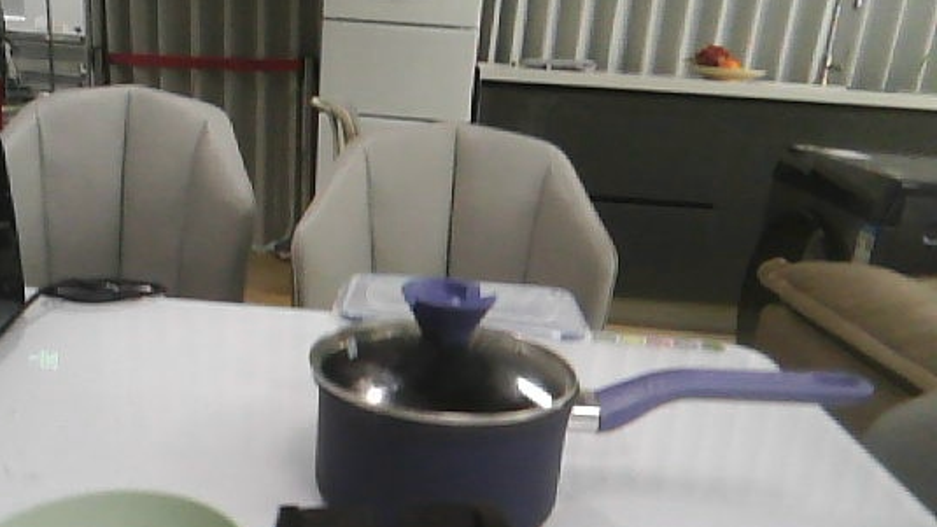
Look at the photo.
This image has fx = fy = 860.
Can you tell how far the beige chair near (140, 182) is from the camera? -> Around 159.0 cm.
